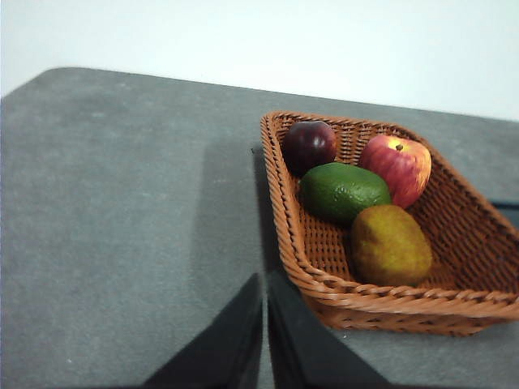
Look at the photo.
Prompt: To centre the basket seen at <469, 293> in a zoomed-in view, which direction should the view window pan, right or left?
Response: right

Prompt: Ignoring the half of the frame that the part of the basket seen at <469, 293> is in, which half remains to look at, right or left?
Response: left

